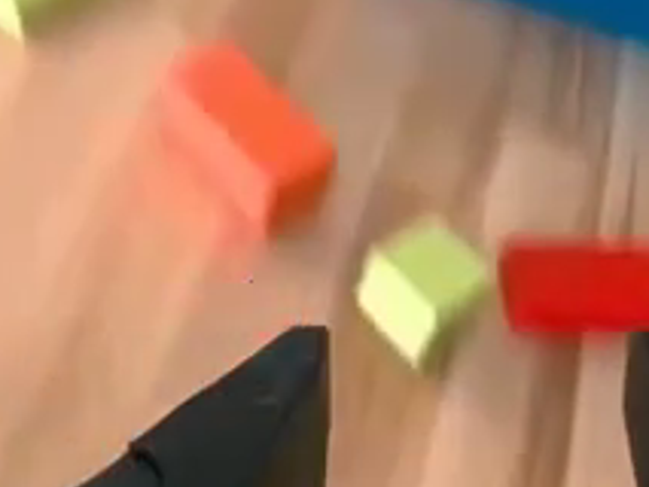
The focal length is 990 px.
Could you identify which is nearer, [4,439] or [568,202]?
[4,439]

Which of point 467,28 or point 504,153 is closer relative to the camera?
point 504,153

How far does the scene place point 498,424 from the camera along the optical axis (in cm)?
31.1

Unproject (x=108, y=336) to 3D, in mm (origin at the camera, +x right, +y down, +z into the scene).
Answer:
(-65, 28, 308)

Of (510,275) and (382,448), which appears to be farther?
(510,275)

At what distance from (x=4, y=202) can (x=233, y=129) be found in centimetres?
7.8

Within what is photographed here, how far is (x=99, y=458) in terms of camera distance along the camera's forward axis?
285 mm

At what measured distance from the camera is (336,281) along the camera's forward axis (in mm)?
332

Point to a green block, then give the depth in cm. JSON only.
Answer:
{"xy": [418, 293], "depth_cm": 29.8}

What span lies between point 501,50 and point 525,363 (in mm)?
152

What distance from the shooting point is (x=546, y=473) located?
0.997ft

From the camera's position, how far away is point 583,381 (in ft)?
1.067

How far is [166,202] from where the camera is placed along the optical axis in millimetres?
340

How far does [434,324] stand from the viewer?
0.299m

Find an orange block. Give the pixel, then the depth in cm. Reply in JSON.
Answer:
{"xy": [245, 135], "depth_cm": 32.4}

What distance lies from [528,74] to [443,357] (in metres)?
0.146

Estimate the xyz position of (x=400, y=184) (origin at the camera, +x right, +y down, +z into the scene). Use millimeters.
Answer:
(29, -22, 361)

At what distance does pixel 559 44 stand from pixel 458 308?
0.174m

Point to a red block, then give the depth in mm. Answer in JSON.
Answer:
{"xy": [586, 284], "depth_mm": 333}

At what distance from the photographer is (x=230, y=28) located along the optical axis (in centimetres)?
39.4
